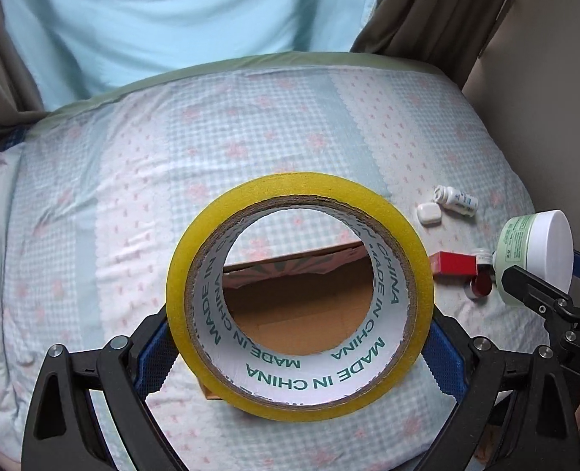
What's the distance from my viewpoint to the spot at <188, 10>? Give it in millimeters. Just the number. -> 530
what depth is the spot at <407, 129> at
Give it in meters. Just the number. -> 0.563
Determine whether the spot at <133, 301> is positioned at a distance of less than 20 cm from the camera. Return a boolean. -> false
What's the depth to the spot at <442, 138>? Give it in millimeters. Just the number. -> 565
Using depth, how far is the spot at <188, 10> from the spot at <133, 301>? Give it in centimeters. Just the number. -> 82.1
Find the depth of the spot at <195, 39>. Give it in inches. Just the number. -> 25.4
